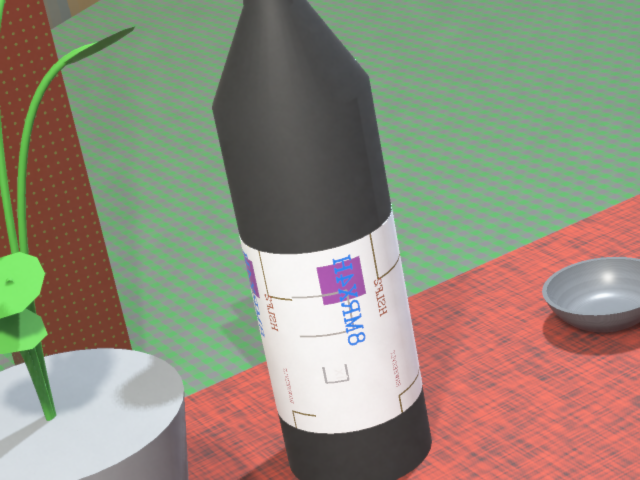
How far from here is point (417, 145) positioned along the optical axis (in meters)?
3.55

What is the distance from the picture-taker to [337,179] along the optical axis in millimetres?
876

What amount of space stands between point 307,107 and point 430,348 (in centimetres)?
28.5

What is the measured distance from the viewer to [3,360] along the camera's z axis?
116.43 inches

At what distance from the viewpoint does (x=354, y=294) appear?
90.4cm

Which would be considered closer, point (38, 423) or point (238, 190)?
point (38, 423)

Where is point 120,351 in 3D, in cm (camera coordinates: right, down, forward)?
(-10.8, 6.1, 89.0)

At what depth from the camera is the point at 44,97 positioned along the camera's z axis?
242.8 cm

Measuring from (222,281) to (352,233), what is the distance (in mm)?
2216

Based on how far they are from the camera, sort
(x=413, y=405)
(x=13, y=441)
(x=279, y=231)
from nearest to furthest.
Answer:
(x=13, y=441)
(x=279, y=231)
(x=413, y=405)

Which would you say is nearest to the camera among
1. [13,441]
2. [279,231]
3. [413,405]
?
[13,441]

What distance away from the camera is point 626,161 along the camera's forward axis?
3273 mm

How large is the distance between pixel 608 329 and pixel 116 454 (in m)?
0.39

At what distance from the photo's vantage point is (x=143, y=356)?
88.0cm

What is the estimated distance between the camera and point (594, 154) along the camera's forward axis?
3333 mm

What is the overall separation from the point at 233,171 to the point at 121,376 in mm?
127

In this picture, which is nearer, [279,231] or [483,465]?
[279,231]

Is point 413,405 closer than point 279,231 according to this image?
No

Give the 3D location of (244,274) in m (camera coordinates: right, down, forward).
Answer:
(-0.143, 0.066, 3.108)

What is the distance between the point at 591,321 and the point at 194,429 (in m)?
0.26

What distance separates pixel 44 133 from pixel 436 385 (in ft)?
4.92

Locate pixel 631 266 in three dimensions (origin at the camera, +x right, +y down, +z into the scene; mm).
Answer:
(210, 18, 1102)

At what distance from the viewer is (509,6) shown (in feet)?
14.20
